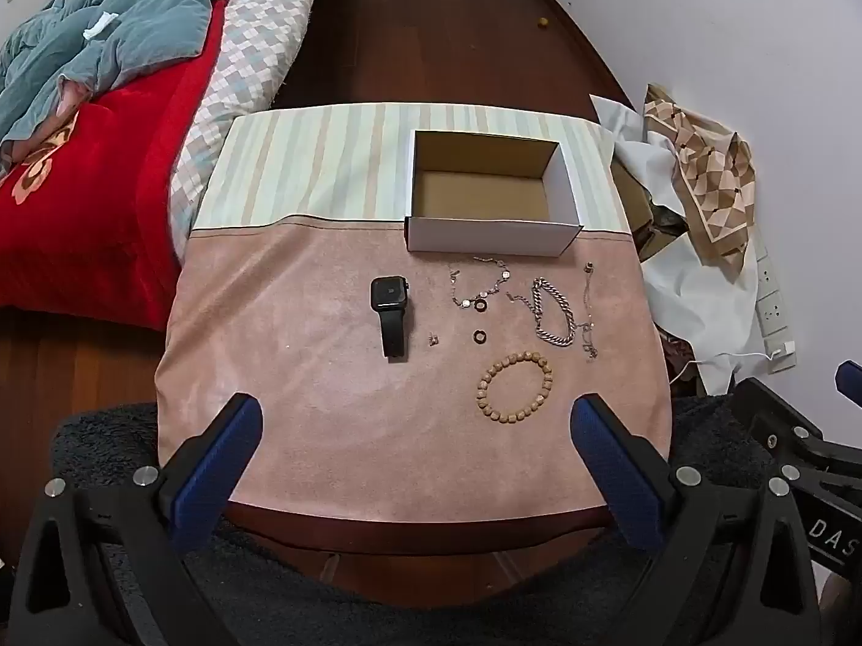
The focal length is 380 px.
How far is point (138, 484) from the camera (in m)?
0.059
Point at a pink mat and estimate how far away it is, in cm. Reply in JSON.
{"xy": [319, 421], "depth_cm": 34.4}
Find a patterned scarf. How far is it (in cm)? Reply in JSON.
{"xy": [699, 177], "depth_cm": 70.7}
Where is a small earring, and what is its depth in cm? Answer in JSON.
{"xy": [433, 340], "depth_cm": 37.6}
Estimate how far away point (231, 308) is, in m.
0.381
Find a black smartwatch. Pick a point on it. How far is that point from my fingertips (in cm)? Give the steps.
Where the fingertips would meet: at (413, 384), depth ≈ 13.1 cm
Black smartwatch: at (390, 314), depth ≈ 34.2 cm
Ahead = object depth - fingertip depth = 34.2 - 13.1 = 21.1 cm
Right of the fingertips ≈ -2.1 cm
Down from the fingertips ≈ -0.9 cm
Total distance = sqrt(ahead^2 + right^2 + down^2) = sqrt(21.1^2 + (-2.1)^2 + (-0.9)^2) = 21.2 cm
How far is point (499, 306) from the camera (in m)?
0.394
